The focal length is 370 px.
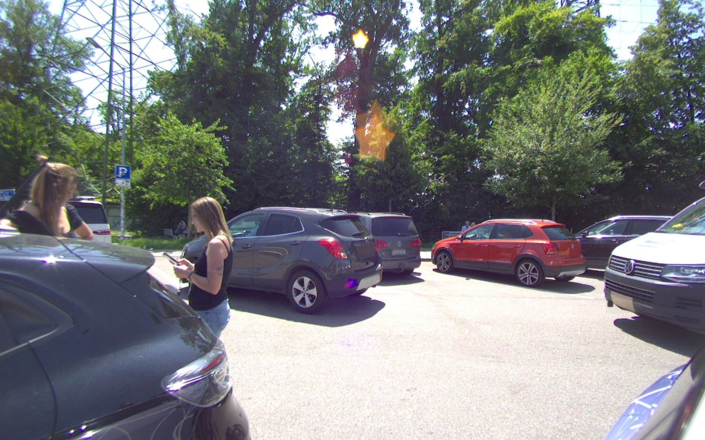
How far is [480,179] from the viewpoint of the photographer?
80.6 feet

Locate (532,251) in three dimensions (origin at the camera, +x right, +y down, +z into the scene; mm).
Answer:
(3959, 675, 8222)

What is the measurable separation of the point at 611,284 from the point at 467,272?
15.6ft

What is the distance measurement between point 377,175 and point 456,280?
33.2 feet

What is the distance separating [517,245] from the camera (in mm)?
8629

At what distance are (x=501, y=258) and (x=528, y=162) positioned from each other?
1206 cm

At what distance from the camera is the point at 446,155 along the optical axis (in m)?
27.3

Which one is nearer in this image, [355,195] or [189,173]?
[189,173]

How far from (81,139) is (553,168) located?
2278 inches

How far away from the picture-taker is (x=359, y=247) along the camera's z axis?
20.1 feet

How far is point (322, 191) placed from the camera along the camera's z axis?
27288 mm

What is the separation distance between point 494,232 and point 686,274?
4.93m

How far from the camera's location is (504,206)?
24.0 metres

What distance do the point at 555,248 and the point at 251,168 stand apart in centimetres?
2173

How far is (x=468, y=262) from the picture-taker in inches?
384

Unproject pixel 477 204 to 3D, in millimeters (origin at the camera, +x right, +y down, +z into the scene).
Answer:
(9224, -1135, 27646)

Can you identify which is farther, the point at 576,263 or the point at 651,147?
the point at 651,147

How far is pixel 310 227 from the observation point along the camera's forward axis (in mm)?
5967

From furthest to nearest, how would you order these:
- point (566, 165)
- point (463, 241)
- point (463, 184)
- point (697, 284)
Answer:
point (463, 184) > point (566, 165) > point (463, 241) > point (697, 284)

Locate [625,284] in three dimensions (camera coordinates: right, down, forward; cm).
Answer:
(383, 88, 527)

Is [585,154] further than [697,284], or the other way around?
[585,154]

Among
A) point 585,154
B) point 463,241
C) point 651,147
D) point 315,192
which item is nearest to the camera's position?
point 463,241

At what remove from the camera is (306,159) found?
29.0m
